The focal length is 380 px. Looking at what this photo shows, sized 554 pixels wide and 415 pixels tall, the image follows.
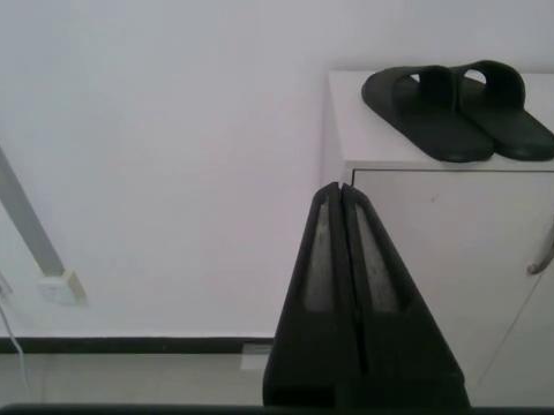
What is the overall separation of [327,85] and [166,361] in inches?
34.72

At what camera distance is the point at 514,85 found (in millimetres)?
440

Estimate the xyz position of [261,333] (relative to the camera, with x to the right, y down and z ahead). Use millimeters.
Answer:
(-42, 352, 1051)

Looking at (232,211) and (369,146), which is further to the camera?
(232,211)

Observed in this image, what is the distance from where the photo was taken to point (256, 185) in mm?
755

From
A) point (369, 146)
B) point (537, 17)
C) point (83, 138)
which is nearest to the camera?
point (369, 146)

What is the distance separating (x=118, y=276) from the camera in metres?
0.925

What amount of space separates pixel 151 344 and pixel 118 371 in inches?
4.55

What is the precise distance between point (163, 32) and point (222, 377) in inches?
33.98

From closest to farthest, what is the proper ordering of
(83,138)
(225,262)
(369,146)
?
(369,146) < (83,138) < (225,262)

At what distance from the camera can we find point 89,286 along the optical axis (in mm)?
950

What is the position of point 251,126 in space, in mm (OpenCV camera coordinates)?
(-46, -147, 686)

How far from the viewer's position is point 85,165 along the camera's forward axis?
0.745 metres

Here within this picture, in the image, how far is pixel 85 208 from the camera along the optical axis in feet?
2.646

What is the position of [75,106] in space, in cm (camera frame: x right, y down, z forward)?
(-34.6, -17.5, 67.9)

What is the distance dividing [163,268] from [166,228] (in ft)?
0.408

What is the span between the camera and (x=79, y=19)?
1.963 feet

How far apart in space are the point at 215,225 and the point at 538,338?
0.629 metres

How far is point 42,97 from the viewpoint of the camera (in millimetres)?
672

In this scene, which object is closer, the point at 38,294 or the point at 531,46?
the point at 531,46

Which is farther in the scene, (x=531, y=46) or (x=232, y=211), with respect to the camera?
(x=232, y=211)

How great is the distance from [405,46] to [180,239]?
59.2 centimetres

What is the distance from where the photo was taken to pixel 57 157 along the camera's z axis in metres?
0.737
